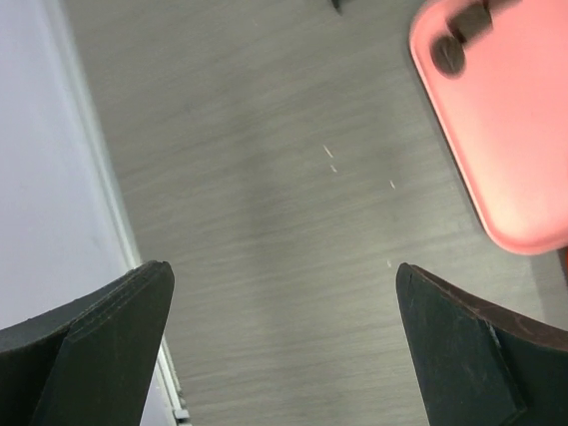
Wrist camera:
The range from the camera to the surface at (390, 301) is 36.2 cm.
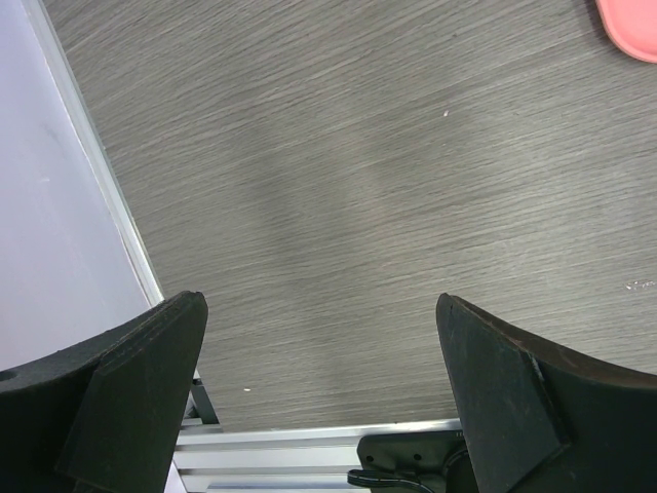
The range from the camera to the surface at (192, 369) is 13.4 cm.
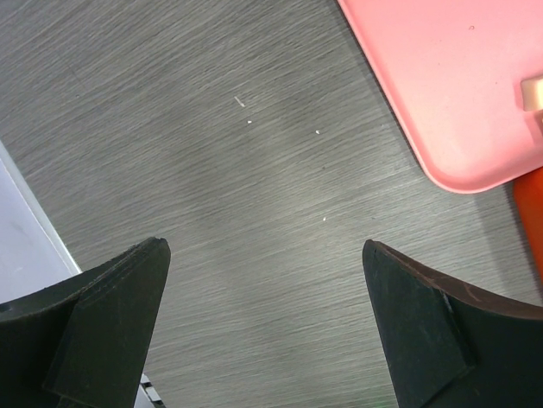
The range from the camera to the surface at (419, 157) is 24.4 cm.
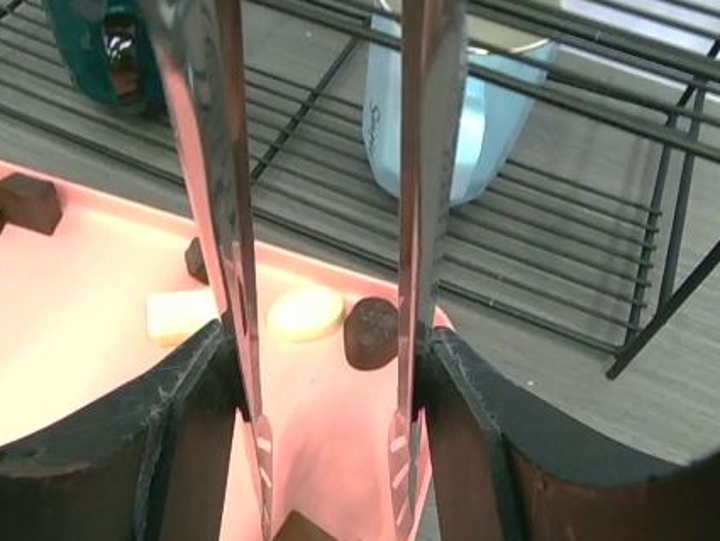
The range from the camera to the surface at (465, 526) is 10.3 cm.
